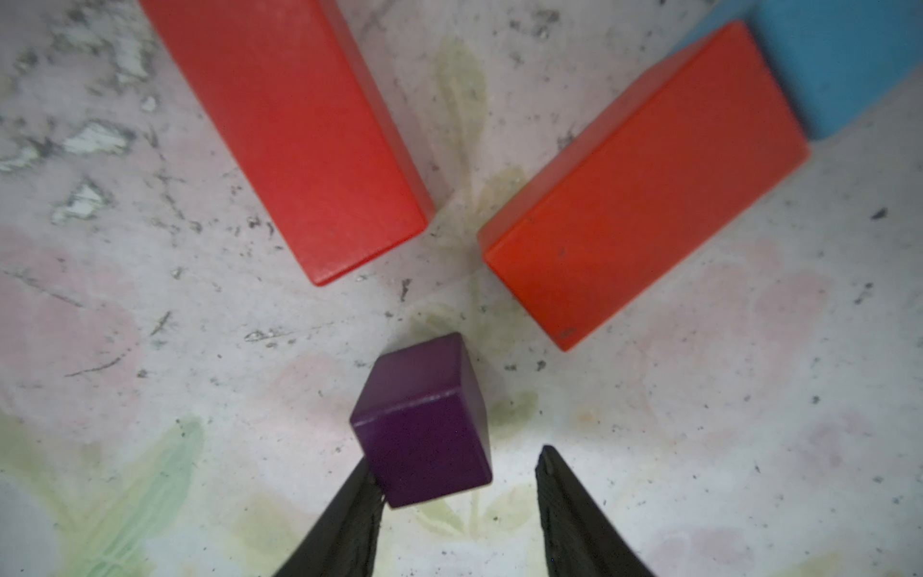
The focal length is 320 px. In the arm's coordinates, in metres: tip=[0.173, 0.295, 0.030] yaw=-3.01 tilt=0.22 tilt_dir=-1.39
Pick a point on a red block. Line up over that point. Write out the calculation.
Red block: at (697, 141)
Going straight down, the gripper lands at: (459, 468)
Gap right in the picture ≈ 0.044 m
Gap up in the picture ≈ 0.082 m
Picture right, in the arm's axes = (cos(yaw), sin(yaw)) = (cos(-3.01), sin(-3.01)) = (-0.991, -0.131)
Picture up, in the arm's axes = (-sin(yaw), cos(yaw)) = (0.131, -0.991)
Move = gap right × picture right + gap up × picture up = 0.044 × (-0.991, -0.131) + 0.082 × (0.131, -0.991) = (-0.033, -0.087) m
Goal = tip + move = (0.173, 0.295) + (-0.033, -0.087) = (0.140, 0.208) m
Distance to move = √((-0.033)² + (-0.087)²) = 0.093 m
Already lined up (within 0.02 m)? 0.093 ≥ 0.02, so no
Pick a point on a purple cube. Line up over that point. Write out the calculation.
Purple cube: at (418, 421)
Going straight down, the gripper lands at: (459, 468)
Gap right in the picture ≈ -0.010 m
Gap up in the picture ≈ 0.022 m
Picture right, in the arm's axes = (cos(yaw), sin(yaw)) = (cos(-3.01), sin(-3.01)) = (-0.991, -0.131)
Picture up, in the arm's axes = (-sin(yaw), cos(yaw)) = (0.131, -0.991)
Move = gap right × picture right + gap up × picture up = -0.010 × (-0.991, -0.131) + 0.022 × (0.131, -0.991) = (0.013, -0.020) m
Goal = tip + move = (0.173, 0.295) + (0.013, -0.020) = (0.186, 0.275) m
Distance to move = √(0.013² + (-0.020)²) = 0.024 m
Already lined up (within 0.02 m)? 0.024 ≥ 0.02, so no
